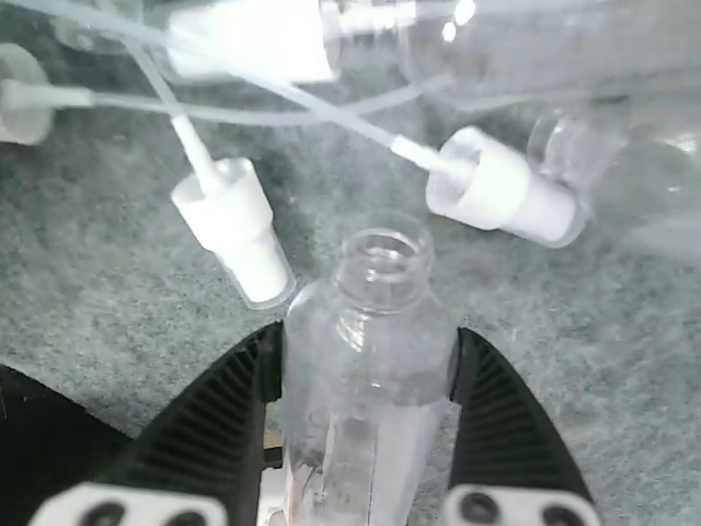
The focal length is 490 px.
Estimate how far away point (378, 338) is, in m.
0.116
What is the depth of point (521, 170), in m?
0.130
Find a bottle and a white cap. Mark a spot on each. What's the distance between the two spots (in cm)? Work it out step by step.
Bottle: at (368, 329), depth ~ 11.6 cm
White cap: at (500, 194), depth ~ 13.1 cm
Gap in the image plane ~ 4.9 cm
Depth gap = 13.1 - 11.6 = 1.5 cm
Total distance = sqrt(gap in the image plane**2 + depth gap**2) = sqrt(4.9**2 + 1.5**2) = 5.1 cm
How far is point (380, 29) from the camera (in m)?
0.115
